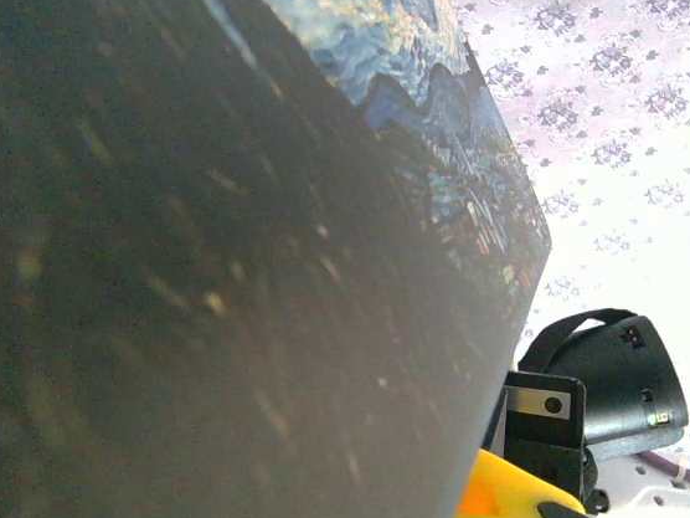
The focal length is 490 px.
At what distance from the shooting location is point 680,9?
1.888 feet

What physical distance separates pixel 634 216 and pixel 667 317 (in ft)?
0.493

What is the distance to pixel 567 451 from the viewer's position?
0.564ft

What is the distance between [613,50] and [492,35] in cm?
15.0

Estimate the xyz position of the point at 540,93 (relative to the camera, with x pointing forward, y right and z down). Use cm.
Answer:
(62.0, 25.1, -21.2)

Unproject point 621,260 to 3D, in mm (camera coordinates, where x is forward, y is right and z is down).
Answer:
(647, 374, 2)

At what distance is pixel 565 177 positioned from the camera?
0.636 m

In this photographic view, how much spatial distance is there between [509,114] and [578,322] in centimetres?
44.6

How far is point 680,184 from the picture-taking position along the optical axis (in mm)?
616

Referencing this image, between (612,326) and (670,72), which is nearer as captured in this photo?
(612,326)

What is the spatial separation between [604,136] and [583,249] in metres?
0.149

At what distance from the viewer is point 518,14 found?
0.604 metres

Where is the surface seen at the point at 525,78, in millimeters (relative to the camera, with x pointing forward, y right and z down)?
(619, 232, -230)

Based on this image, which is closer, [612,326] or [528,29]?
[612,326]

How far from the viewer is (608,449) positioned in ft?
0.769

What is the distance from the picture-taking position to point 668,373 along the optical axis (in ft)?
0.717

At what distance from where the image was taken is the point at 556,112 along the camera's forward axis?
621mm

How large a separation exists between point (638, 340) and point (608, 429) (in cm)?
4.4

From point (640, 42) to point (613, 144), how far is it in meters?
0.124

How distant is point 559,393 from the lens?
176 millimetres

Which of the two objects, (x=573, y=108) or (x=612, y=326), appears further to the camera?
(x=573, y=108)
